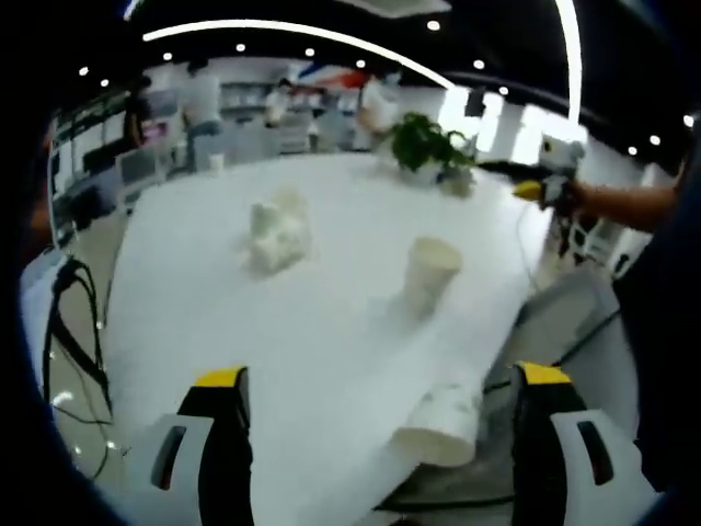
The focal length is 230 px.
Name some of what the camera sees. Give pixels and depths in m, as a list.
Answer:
- white table (329,340): 0.271 m
- upright paper cup (429,274): 0.279 m
- potted plant (422,143): 0.772 m

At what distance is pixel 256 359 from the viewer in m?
0.226

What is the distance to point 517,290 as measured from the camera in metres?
0.426

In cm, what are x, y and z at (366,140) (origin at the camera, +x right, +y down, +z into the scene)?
(-6.0, -96.2, 156.3)

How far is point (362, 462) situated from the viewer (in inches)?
6.30

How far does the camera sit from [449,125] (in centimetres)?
471.9

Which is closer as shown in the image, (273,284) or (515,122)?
(273,284)

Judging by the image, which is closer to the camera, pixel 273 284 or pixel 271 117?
pixel 273 284

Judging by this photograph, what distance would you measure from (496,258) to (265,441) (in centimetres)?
58.1

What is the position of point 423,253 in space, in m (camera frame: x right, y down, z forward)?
(0.067, -0.021, 0.317)

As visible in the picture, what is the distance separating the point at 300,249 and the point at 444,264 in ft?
0.743

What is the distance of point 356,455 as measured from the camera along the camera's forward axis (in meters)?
0.166

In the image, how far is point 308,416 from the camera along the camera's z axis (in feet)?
0.621

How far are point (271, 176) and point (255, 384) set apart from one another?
2.548 ft

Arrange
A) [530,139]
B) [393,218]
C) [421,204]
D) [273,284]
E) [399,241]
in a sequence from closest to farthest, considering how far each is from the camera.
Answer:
[273,284]
[399,241]
[393,218]
[421,204]
[530,139]

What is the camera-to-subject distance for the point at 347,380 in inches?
9.12

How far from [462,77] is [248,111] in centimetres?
483.9

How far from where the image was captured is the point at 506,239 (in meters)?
0.646
